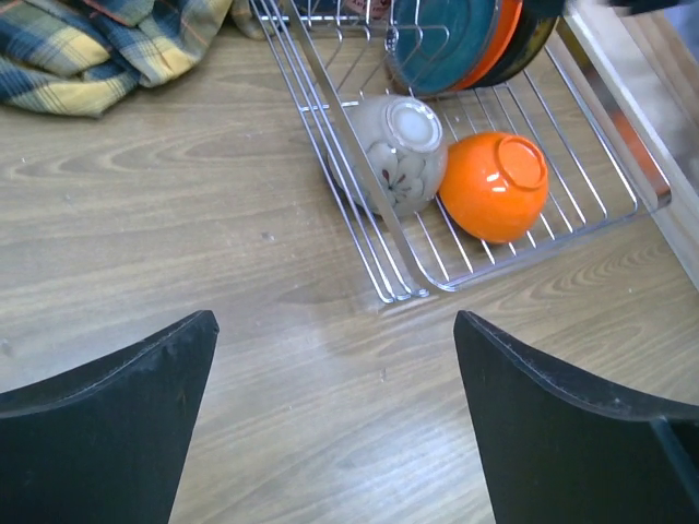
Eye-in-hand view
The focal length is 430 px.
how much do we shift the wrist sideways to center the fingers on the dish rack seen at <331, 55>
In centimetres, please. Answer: 1.6 centimetres to the left.
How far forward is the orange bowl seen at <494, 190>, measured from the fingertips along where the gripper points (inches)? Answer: 8.6 inches.
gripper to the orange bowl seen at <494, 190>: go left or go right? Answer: Right.
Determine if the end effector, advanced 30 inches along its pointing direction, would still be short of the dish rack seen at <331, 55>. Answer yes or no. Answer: No.
